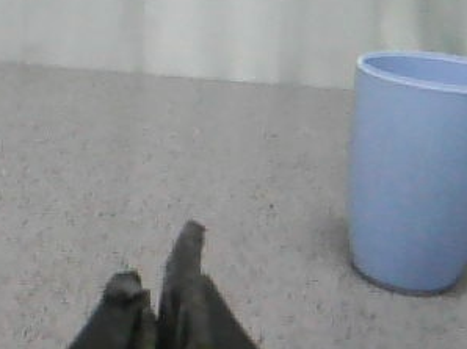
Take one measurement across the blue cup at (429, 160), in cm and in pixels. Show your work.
True span ≈ 12.4 cm
Opposite edges: (410, 291), (445, 56)
Span in pixels = √((445 - 410)² + (291 - 56)²) = 238 px
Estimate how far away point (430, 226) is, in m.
0.36
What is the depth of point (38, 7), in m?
0.76
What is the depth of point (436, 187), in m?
0.35
